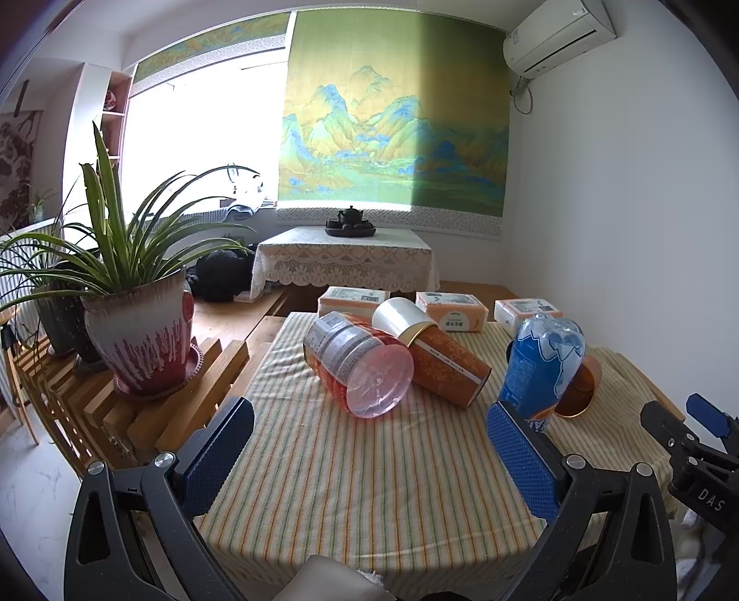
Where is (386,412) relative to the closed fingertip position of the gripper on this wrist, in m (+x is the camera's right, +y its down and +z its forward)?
(0.016, 0.065, 0.150)

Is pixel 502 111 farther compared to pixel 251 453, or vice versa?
pixel 502 111

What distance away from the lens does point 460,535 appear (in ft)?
0.500

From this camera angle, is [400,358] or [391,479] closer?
[391,479]

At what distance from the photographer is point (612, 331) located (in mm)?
821

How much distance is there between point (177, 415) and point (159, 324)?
110mm

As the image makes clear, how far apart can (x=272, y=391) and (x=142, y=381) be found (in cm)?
16.8

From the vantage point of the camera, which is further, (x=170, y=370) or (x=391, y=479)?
(x=170, y=370)

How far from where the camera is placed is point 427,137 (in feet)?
4.771

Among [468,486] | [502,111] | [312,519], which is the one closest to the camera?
[312,519]

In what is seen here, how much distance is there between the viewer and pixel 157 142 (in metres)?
1.495

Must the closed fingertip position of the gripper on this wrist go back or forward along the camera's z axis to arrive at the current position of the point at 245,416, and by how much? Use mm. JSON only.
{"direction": "back", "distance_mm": 33}

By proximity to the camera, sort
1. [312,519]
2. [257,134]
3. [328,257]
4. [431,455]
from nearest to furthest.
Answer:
1. [312,519]
2. [431,455]
3. [328,257]
4. [257,134]

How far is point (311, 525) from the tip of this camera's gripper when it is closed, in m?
0.125

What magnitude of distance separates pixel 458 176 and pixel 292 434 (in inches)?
68.26

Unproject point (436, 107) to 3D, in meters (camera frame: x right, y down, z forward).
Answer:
(0.397, -1.261, 1.367)

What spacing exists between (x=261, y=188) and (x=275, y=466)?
1910 mm

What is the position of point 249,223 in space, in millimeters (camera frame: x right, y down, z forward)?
(-791, -598, 1668)

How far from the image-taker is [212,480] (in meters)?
0.067

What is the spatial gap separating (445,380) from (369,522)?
0.515ft

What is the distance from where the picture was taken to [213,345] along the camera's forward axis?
0.415 metres

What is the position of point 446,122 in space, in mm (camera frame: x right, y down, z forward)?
(460, -1173, 1407)

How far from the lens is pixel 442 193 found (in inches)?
62.85

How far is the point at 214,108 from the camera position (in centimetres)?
142.8

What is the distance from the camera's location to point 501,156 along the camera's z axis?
1.473 metres

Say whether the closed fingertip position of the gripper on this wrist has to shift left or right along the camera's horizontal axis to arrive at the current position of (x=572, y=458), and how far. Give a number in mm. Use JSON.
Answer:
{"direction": "right", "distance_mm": 61}

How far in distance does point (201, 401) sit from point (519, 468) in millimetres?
341
